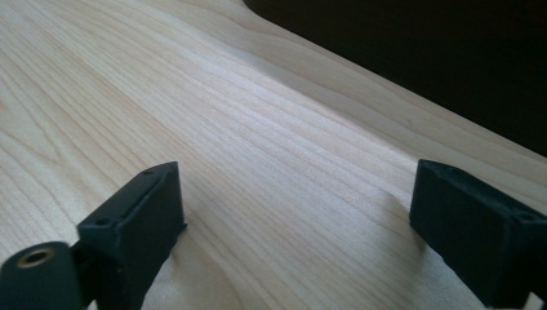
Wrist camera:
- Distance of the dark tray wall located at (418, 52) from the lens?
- approx. 4.4 inches
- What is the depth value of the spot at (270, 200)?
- approx. 4.1 inches
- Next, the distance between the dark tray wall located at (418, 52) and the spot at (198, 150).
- approx. 3.8 inches
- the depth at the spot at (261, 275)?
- approx. 3.6 inches
